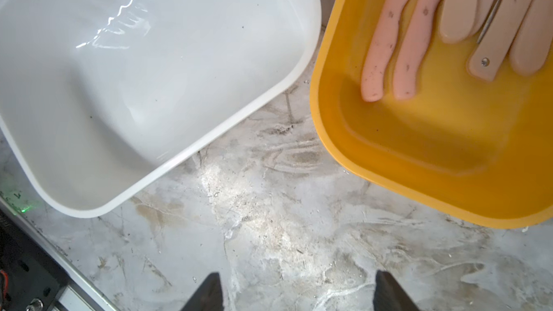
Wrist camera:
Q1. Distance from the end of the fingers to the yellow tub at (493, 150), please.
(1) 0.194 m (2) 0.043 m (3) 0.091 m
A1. 1

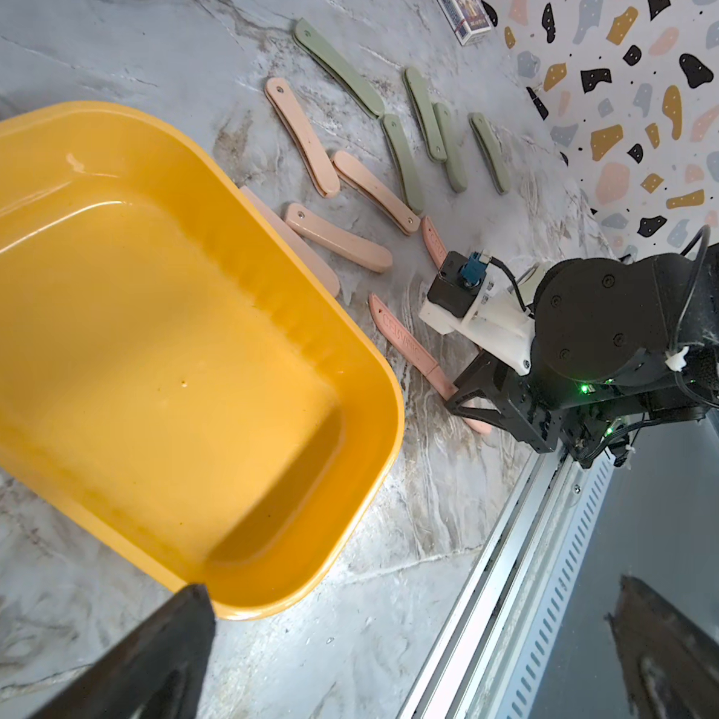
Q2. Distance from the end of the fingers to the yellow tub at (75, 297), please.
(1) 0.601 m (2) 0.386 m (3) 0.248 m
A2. 3

